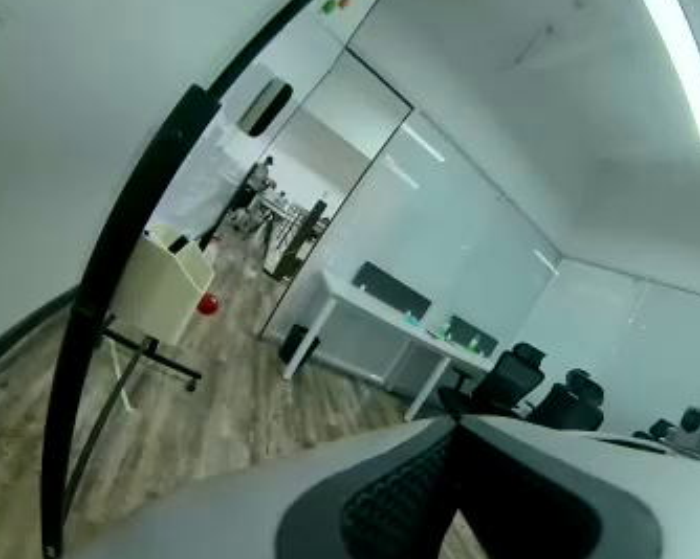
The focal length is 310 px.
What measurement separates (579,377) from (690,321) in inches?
46.31

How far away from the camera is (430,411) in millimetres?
2728

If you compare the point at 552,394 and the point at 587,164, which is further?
the point at 587,164

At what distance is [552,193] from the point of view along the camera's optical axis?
9.207 ft

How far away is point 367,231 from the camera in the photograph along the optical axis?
268.6cm

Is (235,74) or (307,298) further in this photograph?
(307,298)

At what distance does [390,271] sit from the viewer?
9.105 feet

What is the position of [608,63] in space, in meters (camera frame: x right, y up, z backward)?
(1.970, 1.816, -1.670)

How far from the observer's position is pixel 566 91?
227.0 centimetres

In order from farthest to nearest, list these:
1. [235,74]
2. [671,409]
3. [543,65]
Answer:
[543,65], [671,409], [235,74]

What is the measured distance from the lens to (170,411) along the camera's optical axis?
56.67 inches

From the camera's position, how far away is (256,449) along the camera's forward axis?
60.32 inches

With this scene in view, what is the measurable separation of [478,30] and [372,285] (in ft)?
8.570

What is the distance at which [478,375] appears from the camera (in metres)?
2.600

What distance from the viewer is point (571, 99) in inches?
91.27

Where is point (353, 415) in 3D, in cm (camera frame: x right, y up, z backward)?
(-1.0, -100.0, -228.7)

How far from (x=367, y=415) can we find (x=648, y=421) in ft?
7.362

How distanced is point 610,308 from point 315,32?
124.35 inches

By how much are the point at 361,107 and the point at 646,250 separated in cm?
315.1

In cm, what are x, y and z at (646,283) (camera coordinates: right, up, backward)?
(265.9, -6.4, -206.0)

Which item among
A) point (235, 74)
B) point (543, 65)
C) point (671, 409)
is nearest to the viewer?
point (235, 74)

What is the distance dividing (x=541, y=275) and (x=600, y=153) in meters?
1.581
